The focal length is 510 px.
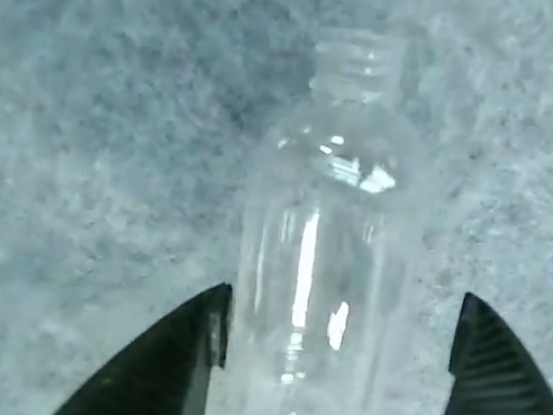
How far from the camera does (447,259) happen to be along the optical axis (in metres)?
0.147

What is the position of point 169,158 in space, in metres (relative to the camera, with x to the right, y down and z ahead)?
(-0.029, -0.013, 0.135)

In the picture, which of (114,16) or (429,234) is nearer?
(114,16)

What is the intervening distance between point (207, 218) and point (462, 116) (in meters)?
0.073

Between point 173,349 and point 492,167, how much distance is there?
0.310 ft

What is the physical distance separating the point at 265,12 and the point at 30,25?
0.057 meters

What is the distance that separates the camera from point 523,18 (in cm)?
12.2

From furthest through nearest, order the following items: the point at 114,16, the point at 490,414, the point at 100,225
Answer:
the point at 100,225, the point at 114,16, the point at 490,414

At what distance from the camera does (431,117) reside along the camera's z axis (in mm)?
131

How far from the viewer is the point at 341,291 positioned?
148mm

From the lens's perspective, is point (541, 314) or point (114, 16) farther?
point (541, 314)

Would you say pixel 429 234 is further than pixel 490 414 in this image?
Yes

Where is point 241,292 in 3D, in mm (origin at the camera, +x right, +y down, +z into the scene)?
(-10, 25, 146)

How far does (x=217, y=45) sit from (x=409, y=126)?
0.053 meters

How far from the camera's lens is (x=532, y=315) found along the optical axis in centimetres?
15.4

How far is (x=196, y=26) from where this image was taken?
0.404 feet

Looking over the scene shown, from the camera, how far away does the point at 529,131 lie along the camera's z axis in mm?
133

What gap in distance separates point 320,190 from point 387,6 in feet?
0.160

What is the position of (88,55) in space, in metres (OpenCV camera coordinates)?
(-0.046, -0.037, 0.126)

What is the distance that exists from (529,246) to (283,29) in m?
0.092

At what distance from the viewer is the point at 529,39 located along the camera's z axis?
0.407ft

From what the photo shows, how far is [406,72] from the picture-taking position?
0.127m

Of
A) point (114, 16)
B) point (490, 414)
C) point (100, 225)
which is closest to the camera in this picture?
point (490, 414)
